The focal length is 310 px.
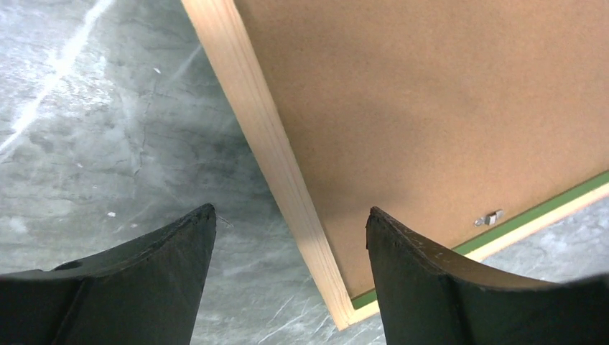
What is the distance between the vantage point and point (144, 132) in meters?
0.124

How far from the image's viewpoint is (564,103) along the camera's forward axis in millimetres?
174

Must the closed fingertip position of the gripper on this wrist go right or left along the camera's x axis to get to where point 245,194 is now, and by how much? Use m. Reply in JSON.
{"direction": "left", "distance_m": 0.022}

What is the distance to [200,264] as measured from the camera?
12.6cm

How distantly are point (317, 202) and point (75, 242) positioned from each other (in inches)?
4.44

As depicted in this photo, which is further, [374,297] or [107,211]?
[374,297]

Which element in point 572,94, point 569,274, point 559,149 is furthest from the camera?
point 569,274

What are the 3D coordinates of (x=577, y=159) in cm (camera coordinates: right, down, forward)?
(18.3, -1.0, 20.5)

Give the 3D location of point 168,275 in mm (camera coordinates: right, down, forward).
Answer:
(-42, 31, 96)

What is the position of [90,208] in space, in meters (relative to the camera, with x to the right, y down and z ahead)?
(-0.092, 0.015, 0.133)

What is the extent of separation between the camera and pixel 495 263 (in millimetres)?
264

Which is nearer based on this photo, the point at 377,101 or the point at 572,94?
the point at 377,101

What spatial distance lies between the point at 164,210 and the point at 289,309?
112mm

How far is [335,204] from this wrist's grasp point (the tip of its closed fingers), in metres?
0.025

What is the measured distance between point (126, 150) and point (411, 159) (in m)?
0.133

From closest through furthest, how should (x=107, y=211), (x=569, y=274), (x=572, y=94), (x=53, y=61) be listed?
(x=53, y=61) < (x=107, y=211) < (x=572, y=94) < (x=569, y=274)

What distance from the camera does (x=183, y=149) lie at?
0.132 m

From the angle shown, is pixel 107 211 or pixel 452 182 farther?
pixel 452 182

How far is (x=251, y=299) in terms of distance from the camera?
193 millimetres

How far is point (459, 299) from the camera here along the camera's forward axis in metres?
0.060

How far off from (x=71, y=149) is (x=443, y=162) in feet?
0.569

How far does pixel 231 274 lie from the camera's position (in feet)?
0.582

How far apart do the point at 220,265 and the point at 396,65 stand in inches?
5.32

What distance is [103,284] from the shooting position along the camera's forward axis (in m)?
0.065

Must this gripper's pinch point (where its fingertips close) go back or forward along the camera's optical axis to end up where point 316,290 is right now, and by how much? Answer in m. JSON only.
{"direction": "forward", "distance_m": 0.058}

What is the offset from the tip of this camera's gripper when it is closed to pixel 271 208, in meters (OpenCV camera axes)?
(-0.011, 0.000, 0.013)

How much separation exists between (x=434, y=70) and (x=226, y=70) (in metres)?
0.092
